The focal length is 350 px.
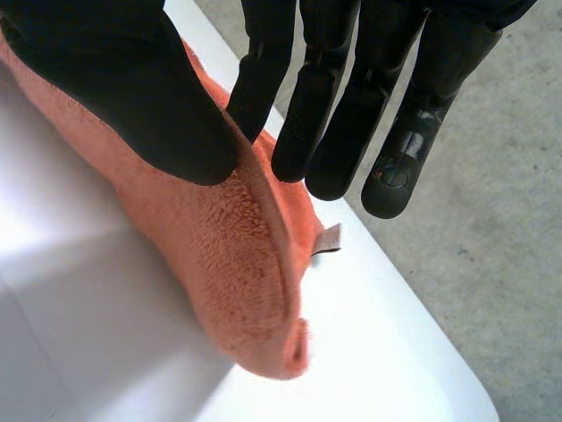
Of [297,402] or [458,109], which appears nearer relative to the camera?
[297,402]

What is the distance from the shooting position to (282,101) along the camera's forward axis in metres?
0.669

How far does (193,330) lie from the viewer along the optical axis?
8.67 inches

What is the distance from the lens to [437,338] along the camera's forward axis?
56.9 cm

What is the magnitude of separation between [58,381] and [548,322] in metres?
0.654

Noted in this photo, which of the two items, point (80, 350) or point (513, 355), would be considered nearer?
point (80, 350)

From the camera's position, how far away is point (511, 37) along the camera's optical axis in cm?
50.6

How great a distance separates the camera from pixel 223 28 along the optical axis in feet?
2.271

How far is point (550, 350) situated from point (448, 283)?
17.2cm

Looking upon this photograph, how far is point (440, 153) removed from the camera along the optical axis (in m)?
0.571

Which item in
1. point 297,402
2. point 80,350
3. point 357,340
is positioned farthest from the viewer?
point 357,340

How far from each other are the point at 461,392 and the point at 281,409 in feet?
1.280

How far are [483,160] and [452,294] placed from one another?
22.8 cm

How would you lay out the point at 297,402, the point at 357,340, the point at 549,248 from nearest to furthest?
the point at 297,402
the point at 357,340
the point at 549,248

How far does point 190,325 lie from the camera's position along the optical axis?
0.220m

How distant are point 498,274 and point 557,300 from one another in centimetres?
8.5

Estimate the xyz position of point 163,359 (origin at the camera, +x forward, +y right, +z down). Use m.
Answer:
(0.194, -0.065, 0.083)

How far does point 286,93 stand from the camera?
66.3 cm

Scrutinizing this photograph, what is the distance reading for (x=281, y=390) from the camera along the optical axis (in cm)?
24.2

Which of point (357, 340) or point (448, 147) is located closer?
point (357, 340)

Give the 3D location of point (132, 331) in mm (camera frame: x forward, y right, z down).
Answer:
(191, -81, 66)

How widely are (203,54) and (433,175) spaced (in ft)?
1.373

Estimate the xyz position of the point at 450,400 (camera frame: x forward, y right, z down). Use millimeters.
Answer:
(447, 216, 240)
